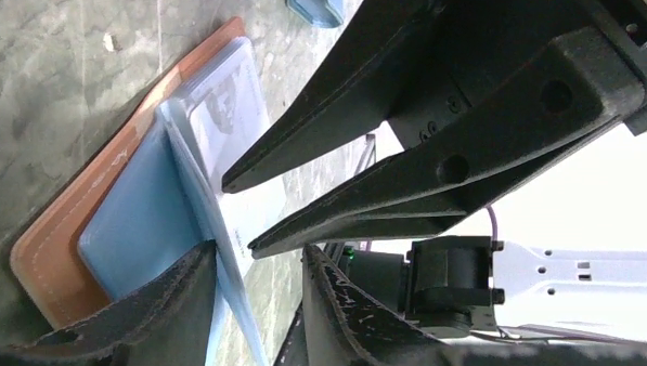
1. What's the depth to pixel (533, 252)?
40.6 cm
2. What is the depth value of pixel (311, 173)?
38.1 cm
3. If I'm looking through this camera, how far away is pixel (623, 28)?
12.1 cm
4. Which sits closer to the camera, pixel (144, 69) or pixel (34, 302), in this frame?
pixel (34, 302)
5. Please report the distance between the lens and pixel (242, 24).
23.7 cm
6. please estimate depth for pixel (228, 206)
20.5 cm
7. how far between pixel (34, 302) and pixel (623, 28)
16.4 cm
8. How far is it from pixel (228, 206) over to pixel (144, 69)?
7.0 cm
